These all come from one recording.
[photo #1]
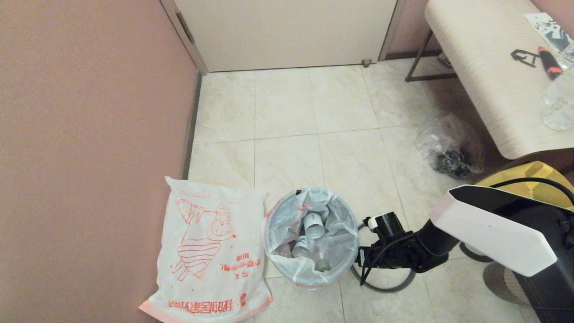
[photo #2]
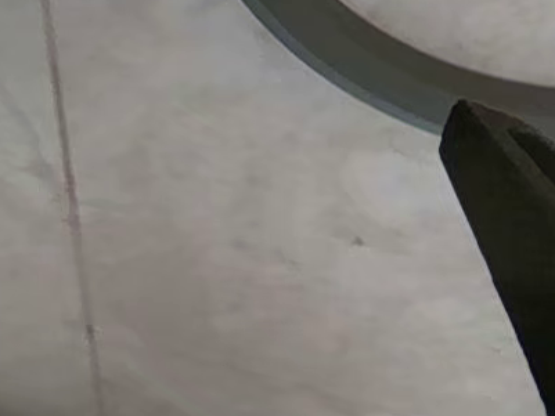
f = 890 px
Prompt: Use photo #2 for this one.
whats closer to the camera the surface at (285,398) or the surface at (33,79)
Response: The surface at (33,79).

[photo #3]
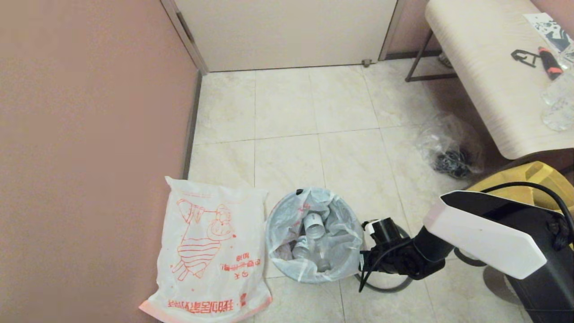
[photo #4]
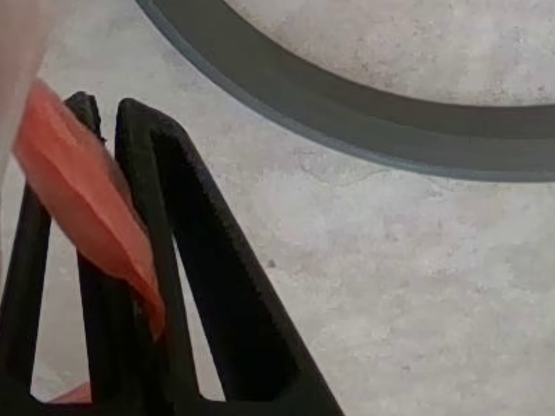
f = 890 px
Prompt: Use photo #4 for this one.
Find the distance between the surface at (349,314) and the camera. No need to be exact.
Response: Approx. 36 centimeters.

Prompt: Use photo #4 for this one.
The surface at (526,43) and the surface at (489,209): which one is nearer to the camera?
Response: The surface at (526,43).

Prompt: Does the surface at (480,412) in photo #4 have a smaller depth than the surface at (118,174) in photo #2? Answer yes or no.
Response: No.

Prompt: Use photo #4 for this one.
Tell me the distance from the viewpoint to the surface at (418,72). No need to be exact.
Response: Approx. 29 centimeters.

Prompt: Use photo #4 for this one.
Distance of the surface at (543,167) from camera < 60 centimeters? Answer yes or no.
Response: Yes.

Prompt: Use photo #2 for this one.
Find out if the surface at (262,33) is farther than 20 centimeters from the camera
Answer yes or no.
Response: Yes.

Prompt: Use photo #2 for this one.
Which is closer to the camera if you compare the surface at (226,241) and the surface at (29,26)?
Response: The surface at (29,26).

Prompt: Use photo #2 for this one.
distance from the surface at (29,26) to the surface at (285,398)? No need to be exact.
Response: Approx. 21 centimeters.

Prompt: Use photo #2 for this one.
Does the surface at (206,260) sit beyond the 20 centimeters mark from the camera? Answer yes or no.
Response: Yes.

